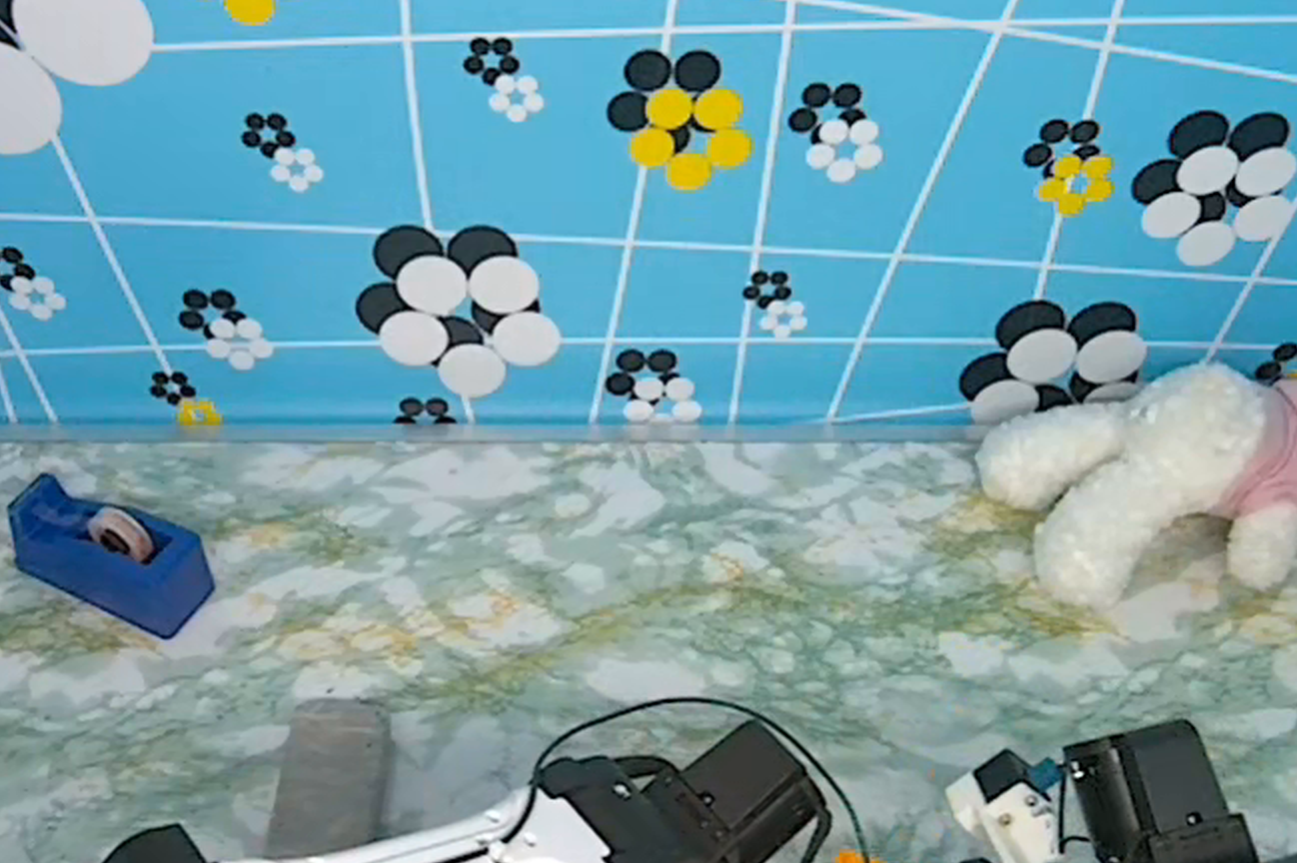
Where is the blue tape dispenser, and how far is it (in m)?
(152, 578), 1.066 m
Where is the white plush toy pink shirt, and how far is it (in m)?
(1266, 462), 1.081 m
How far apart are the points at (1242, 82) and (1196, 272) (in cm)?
17.1
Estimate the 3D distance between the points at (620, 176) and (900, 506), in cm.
34.6
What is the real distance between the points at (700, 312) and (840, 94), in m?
0.216
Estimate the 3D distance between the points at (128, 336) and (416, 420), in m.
0.248
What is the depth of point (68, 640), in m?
1.095
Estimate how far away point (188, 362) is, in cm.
121.1
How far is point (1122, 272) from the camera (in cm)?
115.0
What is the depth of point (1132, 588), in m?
1.103
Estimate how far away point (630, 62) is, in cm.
101.6
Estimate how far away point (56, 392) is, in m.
1.245
